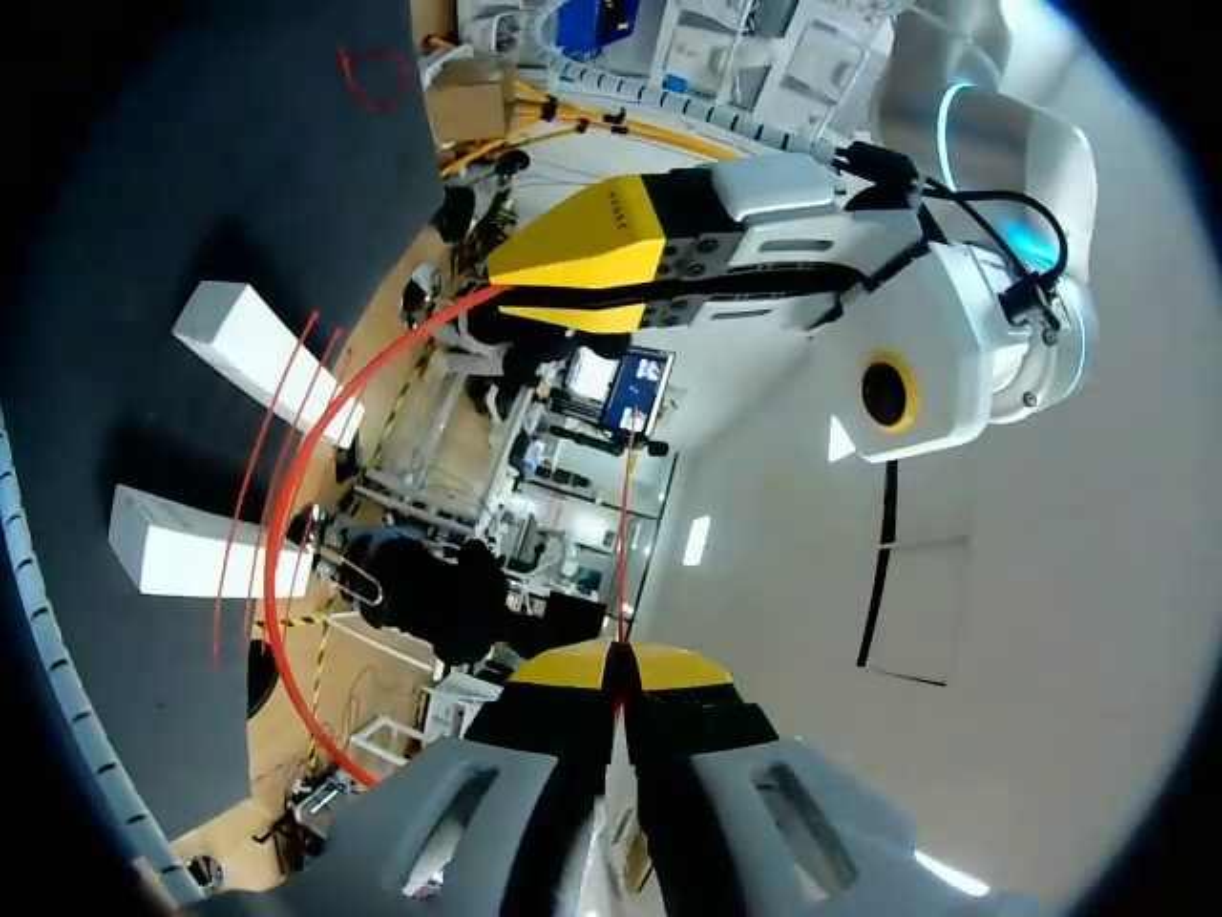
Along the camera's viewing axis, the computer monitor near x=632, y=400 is 255.2 centimetres out.
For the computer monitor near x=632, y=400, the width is 33.6 centimetres.
